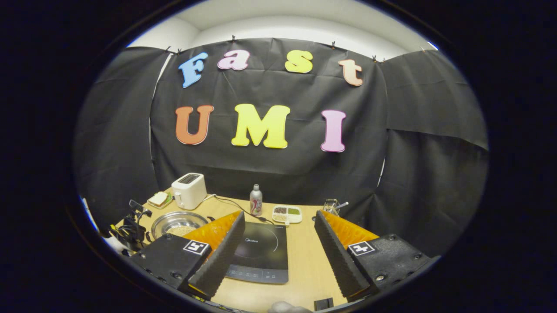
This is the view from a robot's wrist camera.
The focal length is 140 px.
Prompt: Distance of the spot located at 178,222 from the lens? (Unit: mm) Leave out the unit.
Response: 467

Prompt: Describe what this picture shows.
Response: A fisheye view shows two black and orange gripper fingers over a wooden table with a black cooktop, a metal bowl-like item, a white appliance and a bottle, in front of a black curtain with colourful letters spelling "Fast UMI".

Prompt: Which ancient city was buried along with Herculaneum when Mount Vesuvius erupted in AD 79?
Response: Pompeii

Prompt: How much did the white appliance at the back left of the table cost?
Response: Can't tell from the photo

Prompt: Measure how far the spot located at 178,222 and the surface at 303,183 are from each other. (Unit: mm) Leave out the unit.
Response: 802

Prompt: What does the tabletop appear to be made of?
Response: Light-coloured wood

